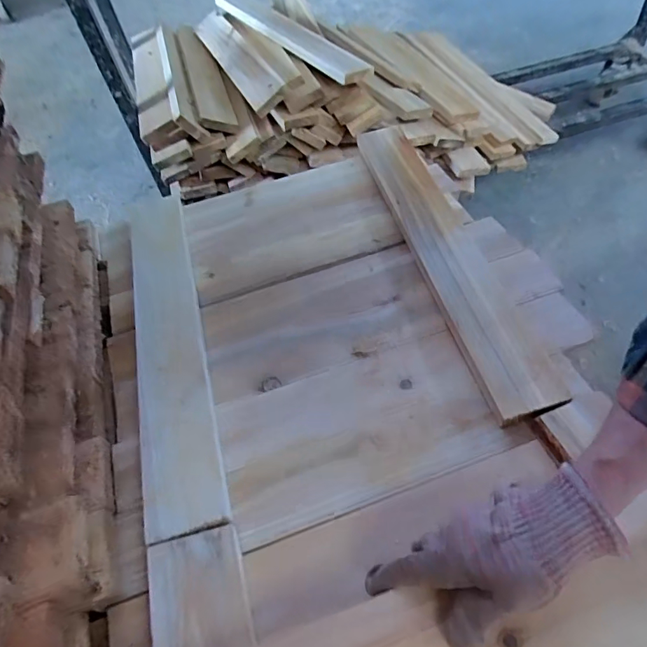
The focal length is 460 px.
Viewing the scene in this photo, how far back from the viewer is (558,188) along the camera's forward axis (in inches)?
56.15

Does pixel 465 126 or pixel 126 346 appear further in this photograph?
pixel 465 126

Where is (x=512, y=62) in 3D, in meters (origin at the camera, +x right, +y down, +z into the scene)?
(0.921, -1.271, 2.254)

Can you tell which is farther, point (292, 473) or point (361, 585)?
point (292, 473)

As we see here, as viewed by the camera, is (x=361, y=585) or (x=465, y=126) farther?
(x=465, y=126)

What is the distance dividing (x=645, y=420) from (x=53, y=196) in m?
1.916

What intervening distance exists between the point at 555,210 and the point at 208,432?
50.79 inches

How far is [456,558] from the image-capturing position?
308 mm

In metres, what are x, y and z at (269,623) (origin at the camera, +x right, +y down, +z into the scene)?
(-0.042, 0.232, 0.359)

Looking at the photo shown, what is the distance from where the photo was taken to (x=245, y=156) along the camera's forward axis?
901mm

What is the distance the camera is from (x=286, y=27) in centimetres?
100.0

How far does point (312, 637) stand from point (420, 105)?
98.2 centimetres

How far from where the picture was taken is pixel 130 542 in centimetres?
41.4

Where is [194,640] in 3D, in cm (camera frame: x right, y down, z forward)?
(-9.2, 22.7, 33.1)

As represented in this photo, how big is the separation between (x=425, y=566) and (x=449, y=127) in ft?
2.997

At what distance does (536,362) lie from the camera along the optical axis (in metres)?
0.478

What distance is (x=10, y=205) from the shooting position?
44.9cm

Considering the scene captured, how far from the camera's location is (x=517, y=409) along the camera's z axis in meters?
0.439

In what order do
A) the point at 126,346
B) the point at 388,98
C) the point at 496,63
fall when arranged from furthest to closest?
the point at 496,63, the point at 388,98, the point at 126,346

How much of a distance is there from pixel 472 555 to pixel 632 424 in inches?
5.26

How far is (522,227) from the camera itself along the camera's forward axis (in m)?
1.334

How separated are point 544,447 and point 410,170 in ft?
1.422

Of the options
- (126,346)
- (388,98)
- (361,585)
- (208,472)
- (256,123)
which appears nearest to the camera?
(361,585)
